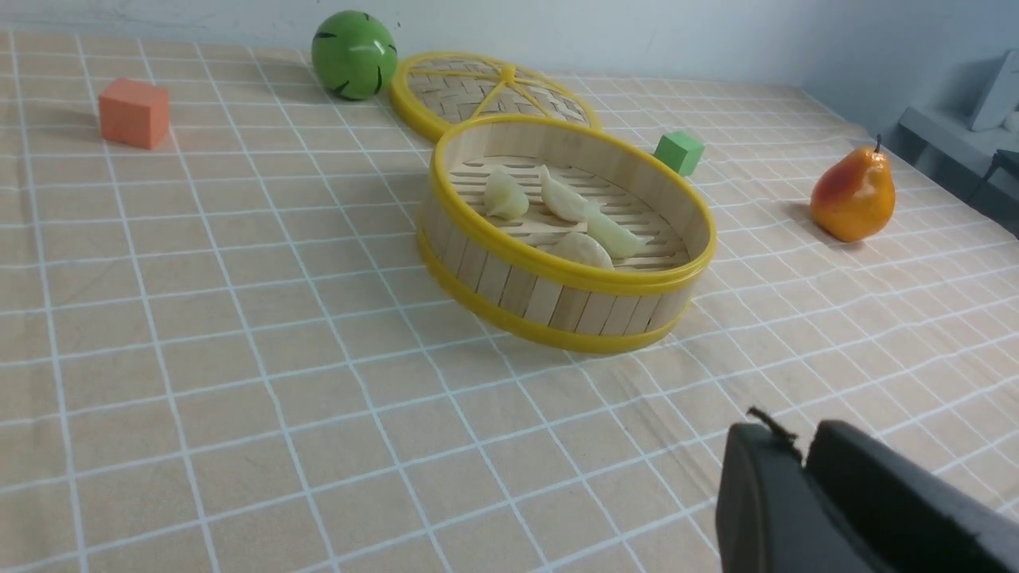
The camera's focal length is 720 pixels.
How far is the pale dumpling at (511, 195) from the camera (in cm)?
54.0
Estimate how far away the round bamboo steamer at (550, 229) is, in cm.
50.8
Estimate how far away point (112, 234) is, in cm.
45.2
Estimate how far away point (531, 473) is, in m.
0.41
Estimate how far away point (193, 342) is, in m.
0.41
